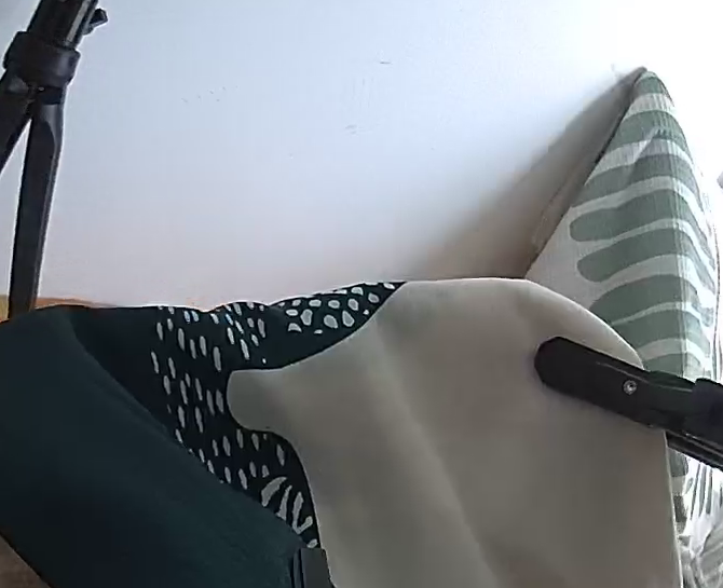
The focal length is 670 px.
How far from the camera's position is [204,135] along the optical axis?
0.406 m

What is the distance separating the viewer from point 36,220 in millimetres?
269

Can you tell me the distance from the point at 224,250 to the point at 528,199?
37.9 cm

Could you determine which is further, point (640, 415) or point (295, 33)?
point (295, 33)

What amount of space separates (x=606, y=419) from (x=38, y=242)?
24.7cm

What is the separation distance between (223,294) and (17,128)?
284mm

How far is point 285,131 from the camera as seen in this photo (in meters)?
0.446

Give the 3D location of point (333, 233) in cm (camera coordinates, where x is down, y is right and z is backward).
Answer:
(-5.1, -2.2, -55.6)

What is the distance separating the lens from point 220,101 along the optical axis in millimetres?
395

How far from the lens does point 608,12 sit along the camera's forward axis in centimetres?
57.1

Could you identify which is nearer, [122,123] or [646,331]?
[122,123]

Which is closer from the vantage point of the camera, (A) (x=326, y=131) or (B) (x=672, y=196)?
(A) (x=326, y=131)

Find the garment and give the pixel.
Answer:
[463, 479]

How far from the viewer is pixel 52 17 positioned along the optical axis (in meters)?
0.238

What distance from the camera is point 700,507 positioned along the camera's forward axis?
75.6 cm

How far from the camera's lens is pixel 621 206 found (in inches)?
26.89

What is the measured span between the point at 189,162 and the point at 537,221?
0.476 meters

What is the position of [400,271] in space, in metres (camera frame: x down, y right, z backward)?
(-0.023, 0.039, -0.660)
